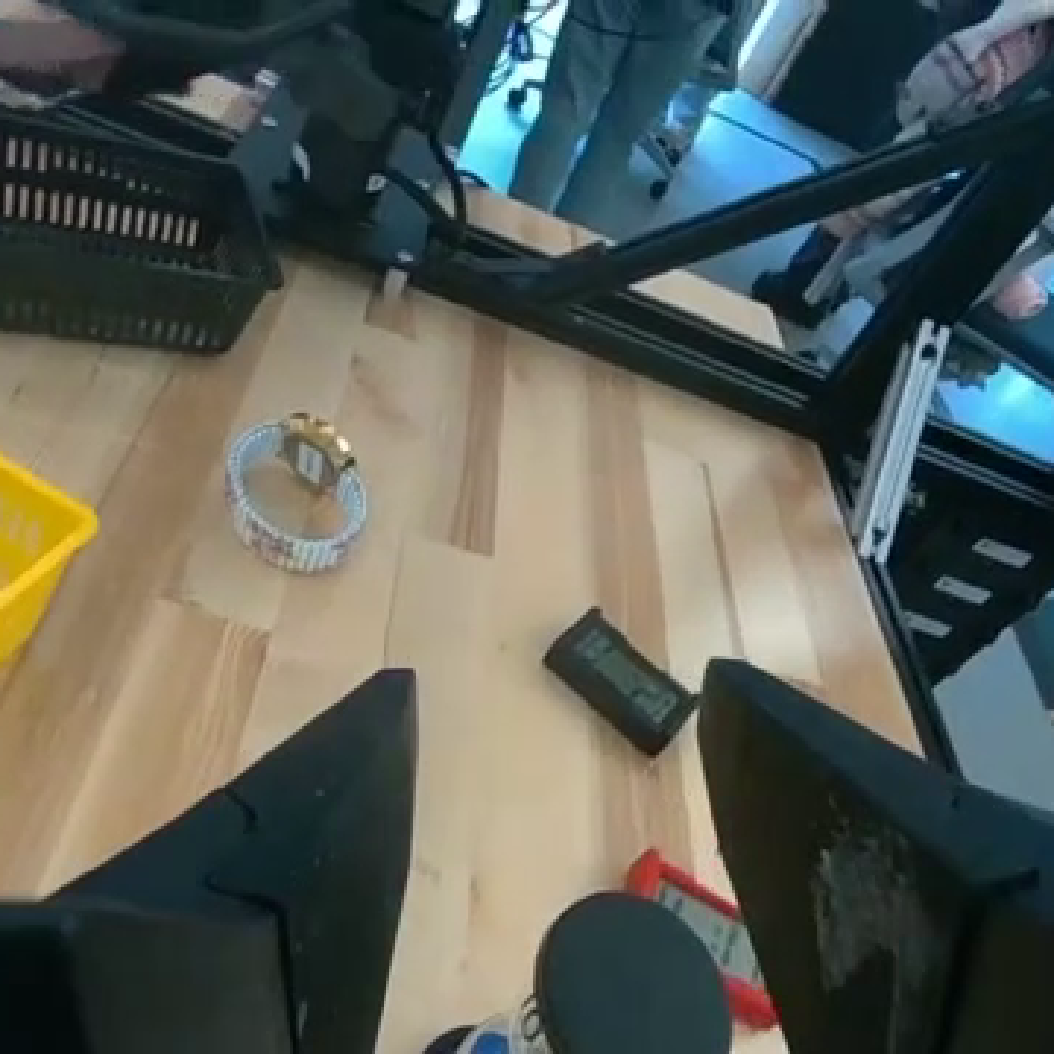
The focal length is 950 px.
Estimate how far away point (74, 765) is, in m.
0.300
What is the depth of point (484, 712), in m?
0.379
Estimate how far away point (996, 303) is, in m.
2.095
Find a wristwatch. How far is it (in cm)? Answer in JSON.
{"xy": [297, 440], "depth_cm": 40.8}
